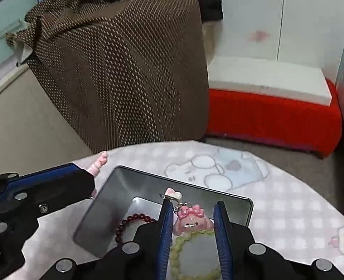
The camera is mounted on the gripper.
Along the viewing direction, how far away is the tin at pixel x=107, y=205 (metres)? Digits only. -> 0.219
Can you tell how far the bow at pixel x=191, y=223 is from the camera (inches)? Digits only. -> 4.9
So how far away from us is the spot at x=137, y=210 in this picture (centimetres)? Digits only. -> 25.7
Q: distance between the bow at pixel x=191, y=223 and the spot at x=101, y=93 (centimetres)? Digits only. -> 61.9
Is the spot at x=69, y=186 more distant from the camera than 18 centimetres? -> nope
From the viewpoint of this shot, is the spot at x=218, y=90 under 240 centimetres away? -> yep
